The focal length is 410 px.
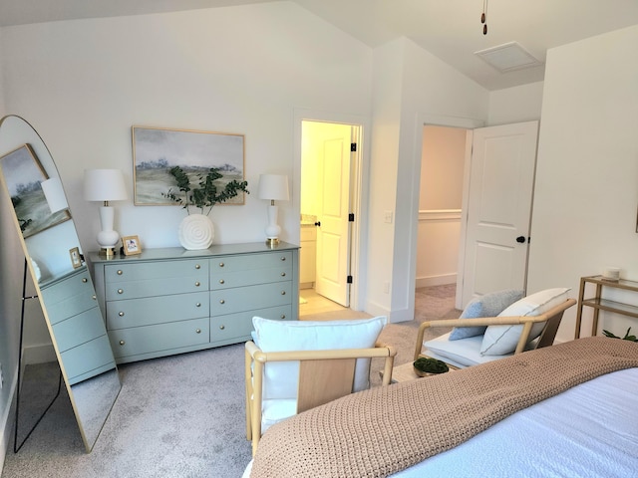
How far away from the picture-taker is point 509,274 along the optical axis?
4.04 metres

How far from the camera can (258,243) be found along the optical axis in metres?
3.76

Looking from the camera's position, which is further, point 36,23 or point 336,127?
point 336,127

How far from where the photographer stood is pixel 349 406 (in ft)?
4.43

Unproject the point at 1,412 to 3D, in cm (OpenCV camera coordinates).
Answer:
(-158, 86, 203)

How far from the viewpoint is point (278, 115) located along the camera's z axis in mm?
3793

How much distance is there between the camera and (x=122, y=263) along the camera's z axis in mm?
2910

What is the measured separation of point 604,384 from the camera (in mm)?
1598

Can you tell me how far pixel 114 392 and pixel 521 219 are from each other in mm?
3686

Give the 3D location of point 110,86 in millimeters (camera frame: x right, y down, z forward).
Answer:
(-1589, -1165, 3113)

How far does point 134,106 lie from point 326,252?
2.57 m

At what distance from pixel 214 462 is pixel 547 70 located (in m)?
3.70

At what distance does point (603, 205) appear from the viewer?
10.1 feet

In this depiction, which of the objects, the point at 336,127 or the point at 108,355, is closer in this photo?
the point at 108,355

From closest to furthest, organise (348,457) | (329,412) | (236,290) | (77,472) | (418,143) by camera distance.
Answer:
1. (348,457)
2. (329,412)
3. (77,472)
4. (236,290)
5. (418,143)

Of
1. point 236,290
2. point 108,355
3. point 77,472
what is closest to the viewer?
point 77,472

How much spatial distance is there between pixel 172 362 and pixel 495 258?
3.20m

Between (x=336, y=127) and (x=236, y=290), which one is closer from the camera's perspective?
(x=236, y=290)

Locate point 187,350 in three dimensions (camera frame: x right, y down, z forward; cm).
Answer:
(-103, 87, 321)

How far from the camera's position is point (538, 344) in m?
2.17

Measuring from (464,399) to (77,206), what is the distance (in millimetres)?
2979

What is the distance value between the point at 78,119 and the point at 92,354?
1.73 m

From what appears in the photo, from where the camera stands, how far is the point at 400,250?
13.3ft
